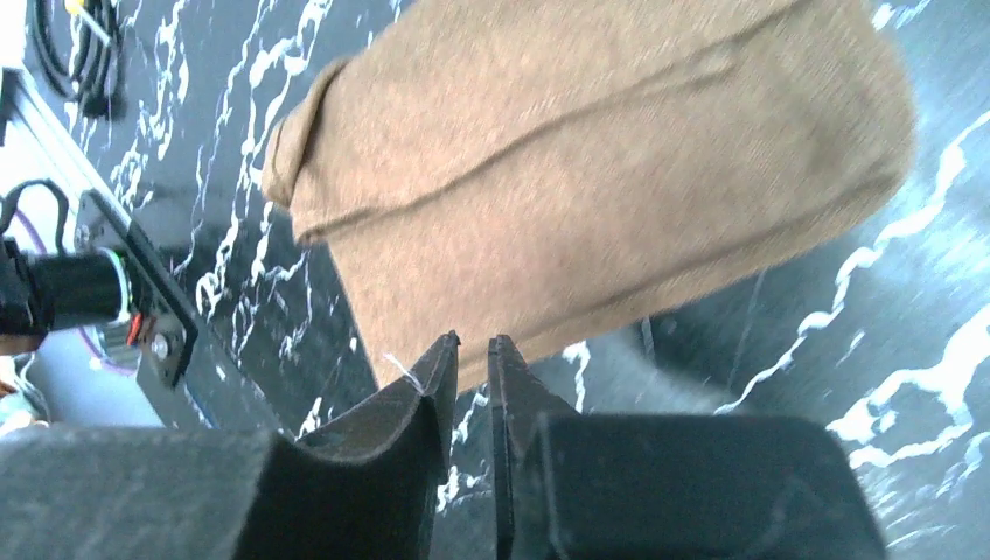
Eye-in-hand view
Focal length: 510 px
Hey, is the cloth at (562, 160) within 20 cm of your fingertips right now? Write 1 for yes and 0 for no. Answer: 1
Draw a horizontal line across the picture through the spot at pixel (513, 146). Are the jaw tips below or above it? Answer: below
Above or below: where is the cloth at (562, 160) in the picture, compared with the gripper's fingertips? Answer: above
